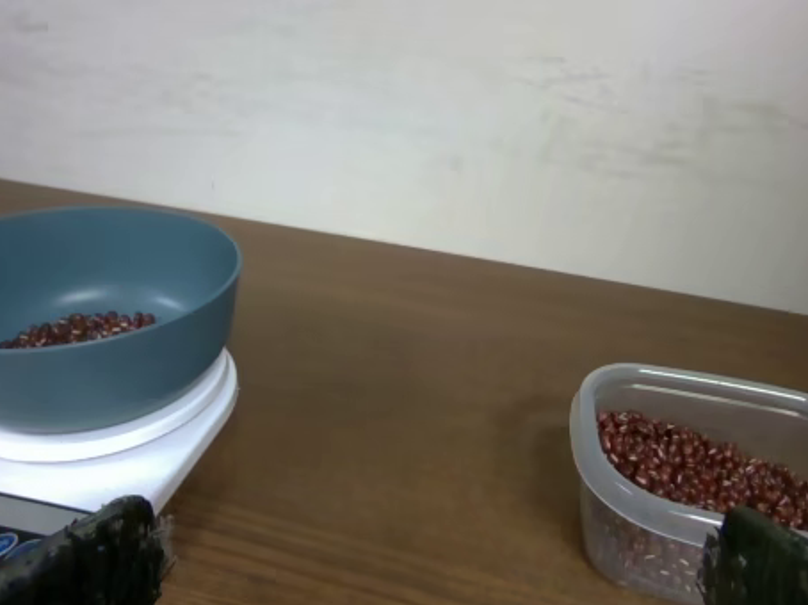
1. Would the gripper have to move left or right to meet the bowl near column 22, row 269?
left
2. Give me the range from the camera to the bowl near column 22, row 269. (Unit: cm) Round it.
35 cm
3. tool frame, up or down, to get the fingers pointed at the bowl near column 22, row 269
down
